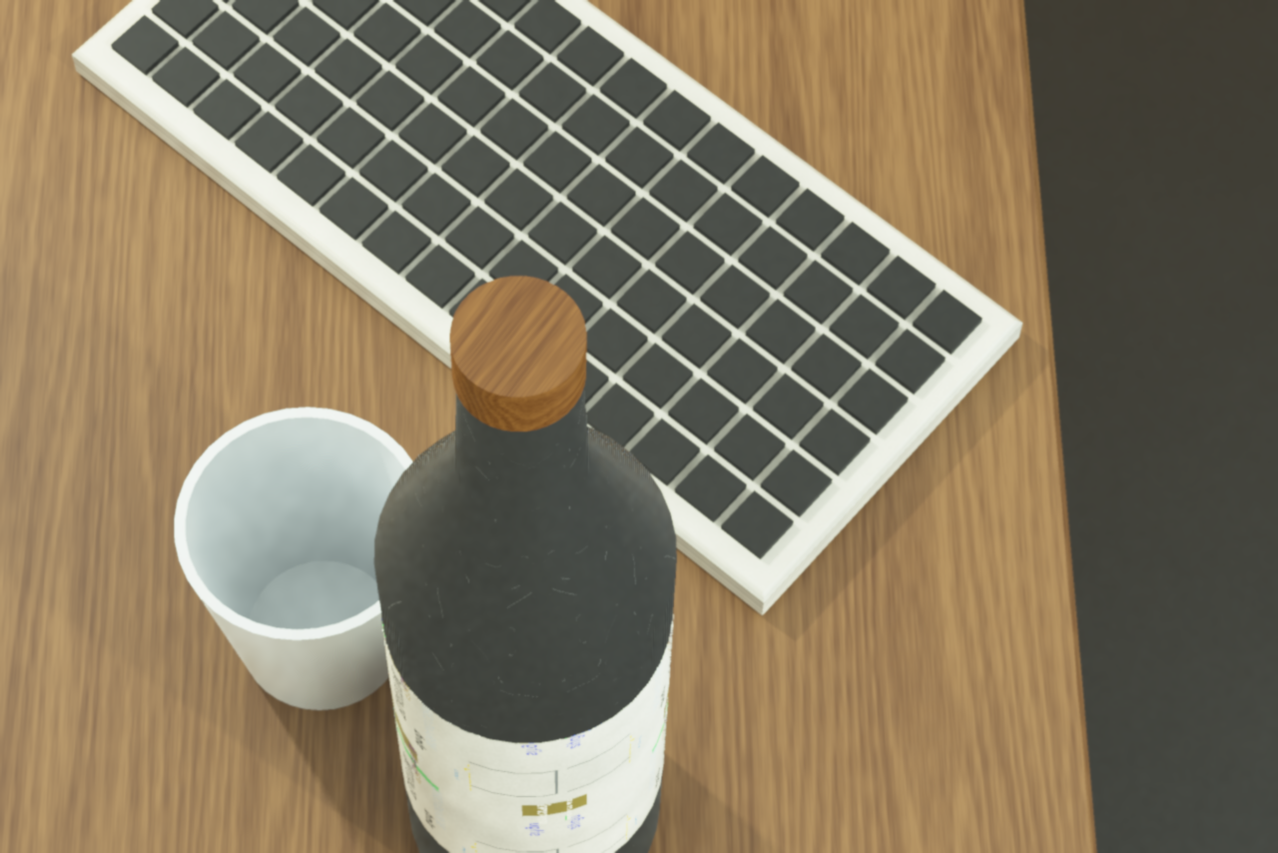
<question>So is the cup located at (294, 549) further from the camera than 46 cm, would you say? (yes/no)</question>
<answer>yes</answer>
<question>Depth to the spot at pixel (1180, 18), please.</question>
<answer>That's 211.9 cm.</answer>
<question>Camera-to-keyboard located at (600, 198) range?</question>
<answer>The depth is 104.6 cm.</answer>
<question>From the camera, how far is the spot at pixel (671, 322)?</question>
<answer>The depth is 102.9 cm.</answer>
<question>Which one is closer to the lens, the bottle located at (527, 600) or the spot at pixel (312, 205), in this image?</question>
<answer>It's the bottle located at (527, 600).</answer>
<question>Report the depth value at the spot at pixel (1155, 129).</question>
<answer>Around 208.1 cm.</answer>
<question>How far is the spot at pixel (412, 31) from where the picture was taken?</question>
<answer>Around 107.3 cm.</answer>
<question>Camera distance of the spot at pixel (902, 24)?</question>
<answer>109.8 cm.</answer>
